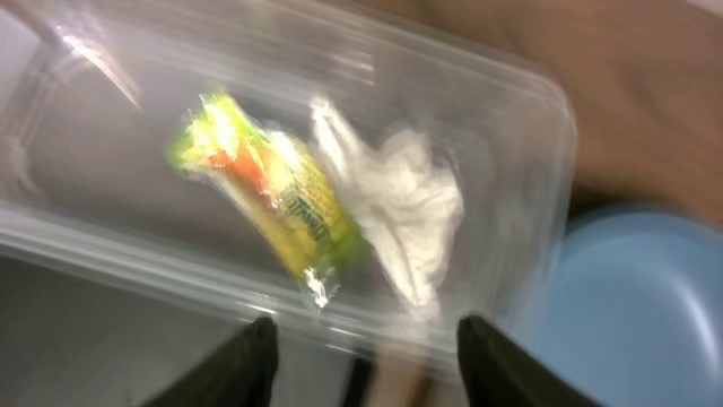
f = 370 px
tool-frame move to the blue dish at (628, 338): right by 19cm; down by 13cm; forward by 12cm
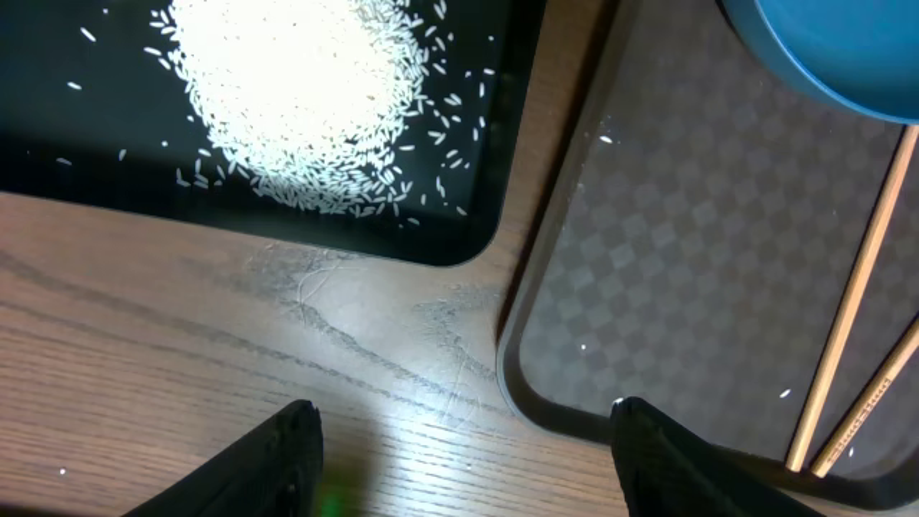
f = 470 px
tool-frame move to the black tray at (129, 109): left by 16cm; up by 4cm; forward by 16cm
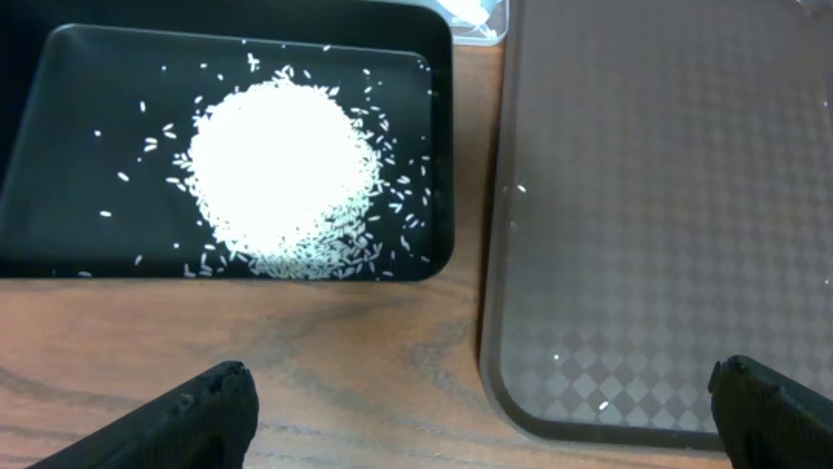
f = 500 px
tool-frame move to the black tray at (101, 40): left by 25cm; up by 3cm; forward by 27cm
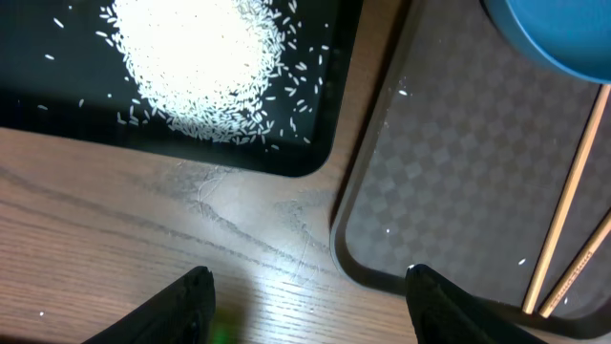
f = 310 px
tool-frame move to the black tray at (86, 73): left by 16cm; up by 4cm; forward by 16cm
